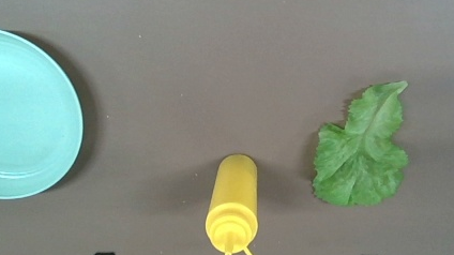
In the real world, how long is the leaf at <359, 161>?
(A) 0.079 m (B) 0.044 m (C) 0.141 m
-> (C) 0.141 m
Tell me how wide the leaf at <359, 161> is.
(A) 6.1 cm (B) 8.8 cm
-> (B) 8.8 cm
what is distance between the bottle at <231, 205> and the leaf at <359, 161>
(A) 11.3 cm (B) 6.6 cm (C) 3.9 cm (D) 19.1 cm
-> (D) 19.1 cm
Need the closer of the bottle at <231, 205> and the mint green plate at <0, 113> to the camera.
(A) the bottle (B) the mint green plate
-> (A) the bottle
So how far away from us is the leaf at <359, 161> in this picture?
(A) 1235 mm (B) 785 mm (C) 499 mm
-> (C) 499 mm
